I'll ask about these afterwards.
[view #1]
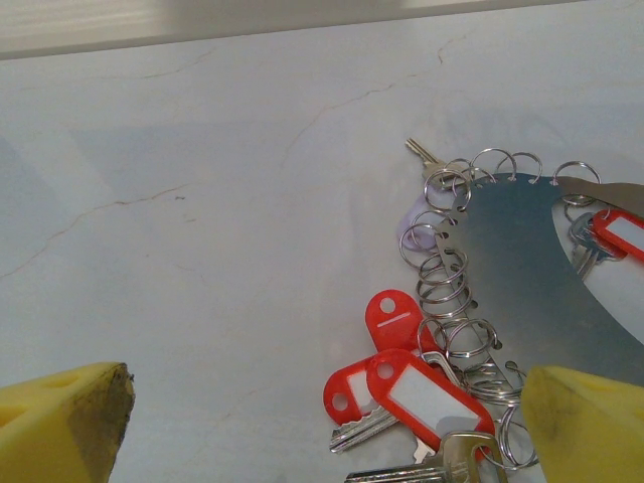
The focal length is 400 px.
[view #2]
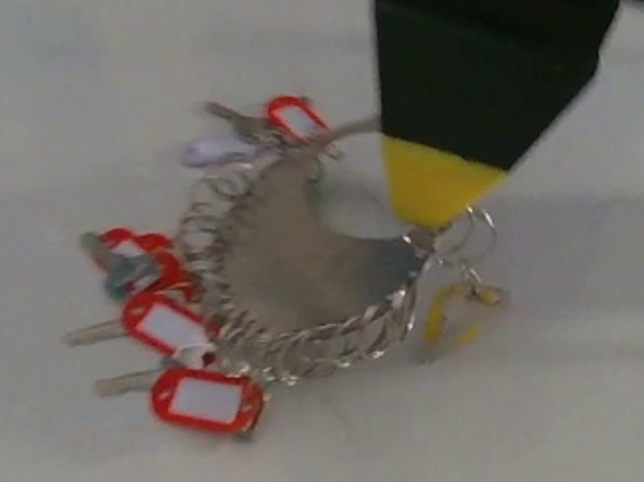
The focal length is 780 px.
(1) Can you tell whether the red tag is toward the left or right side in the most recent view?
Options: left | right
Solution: left
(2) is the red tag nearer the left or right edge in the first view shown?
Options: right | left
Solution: right
